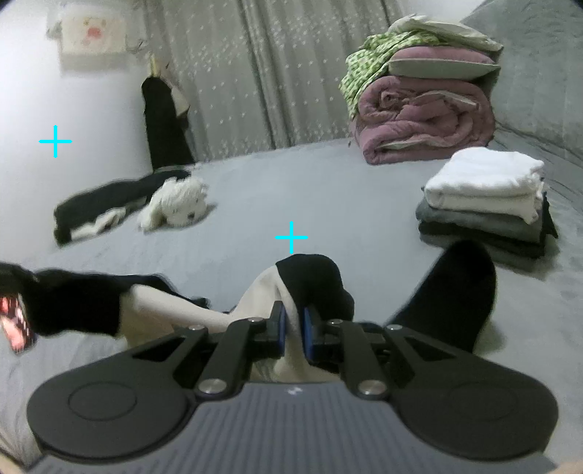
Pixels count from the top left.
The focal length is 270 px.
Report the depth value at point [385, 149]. 0.806 m.
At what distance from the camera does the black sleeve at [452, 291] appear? 0.200 m.
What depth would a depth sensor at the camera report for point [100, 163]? 1.749 m.
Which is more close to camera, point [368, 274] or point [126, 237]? Point [368, 274].
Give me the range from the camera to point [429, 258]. 0.345 m.
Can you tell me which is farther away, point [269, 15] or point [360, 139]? Point [269, 15].
